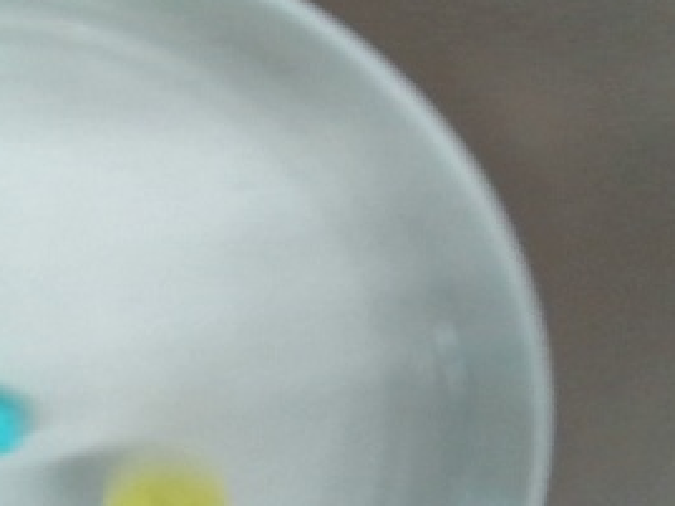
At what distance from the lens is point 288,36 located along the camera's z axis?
14.5 centimetres

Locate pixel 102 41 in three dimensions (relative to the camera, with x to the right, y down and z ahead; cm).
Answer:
(-3.6, -3.2, 14.6)

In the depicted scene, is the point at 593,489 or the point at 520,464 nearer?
the point at 520,464

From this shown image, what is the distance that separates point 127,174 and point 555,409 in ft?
0.333

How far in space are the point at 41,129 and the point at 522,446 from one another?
0.332 ft

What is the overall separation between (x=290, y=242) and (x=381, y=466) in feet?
0.161

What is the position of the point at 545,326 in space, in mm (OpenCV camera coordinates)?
(40, 14, 197)

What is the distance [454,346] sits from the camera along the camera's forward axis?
0.176m

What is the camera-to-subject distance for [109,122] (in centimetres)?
15.4

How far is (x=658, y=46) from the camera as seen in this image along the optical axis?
184 millimetres

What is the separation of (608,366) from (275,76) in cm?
9.8

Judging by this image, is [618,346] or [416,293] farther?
[618,346]

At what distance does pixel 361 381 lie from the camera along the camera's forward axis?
0.594 ft

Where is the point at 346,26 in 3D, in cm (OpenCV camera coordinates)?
(0.1, -3.8, 16.7)

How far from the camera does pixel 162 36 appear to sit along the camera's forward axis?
0.479 ft

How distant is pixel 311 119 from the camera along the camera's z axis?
6.13 inches

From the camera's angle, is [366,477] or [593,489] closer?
[366,477]

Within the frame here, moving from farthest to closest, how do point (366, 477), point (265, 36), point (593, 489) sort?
point (593, 489) → point (366, 477) → point (265, 36)

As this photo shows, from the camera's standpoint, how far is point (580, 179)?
0.618 feet

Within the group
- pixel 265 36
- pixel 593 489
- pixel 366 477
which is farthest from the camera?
pixel 593 489

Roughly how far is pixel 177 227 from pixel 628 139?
86 millimetres

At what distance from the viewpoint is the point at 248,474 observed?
0.605 feet

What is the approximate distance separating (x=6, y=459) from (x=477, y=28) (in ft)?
0.373
